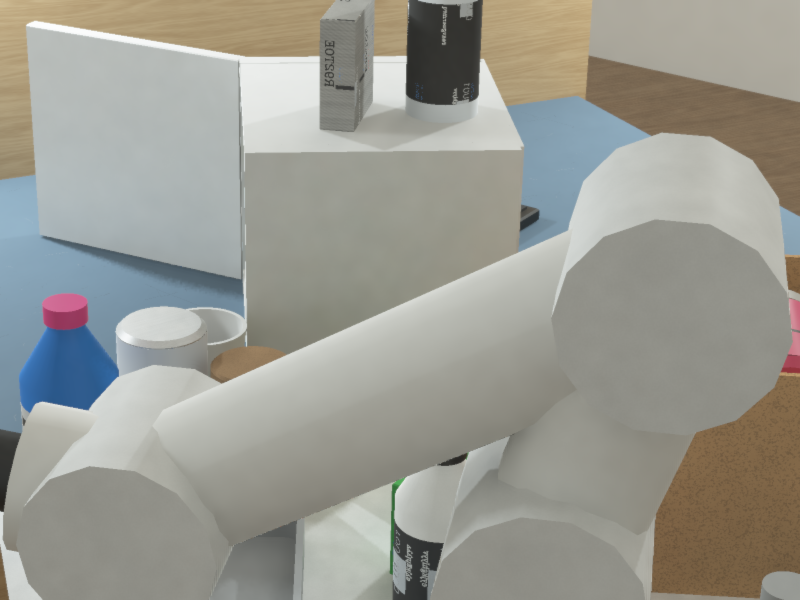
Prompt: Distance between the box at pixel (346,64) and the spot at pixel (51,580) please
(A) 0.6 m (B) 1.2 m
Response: (A)

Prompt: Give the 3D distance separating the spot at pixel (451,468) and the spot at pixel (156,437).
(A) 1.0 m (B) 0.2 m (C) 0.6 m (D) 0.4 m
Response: (B)

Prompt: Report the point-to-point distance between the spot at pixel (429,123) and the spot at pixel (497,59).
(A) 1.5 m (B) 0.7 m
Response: (B)

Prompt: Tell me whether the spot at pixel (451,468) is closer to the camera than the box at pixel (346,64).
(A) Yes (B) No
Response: (A)

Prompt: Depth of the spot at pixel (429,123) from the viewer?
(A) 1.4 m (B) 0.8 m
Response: (A)

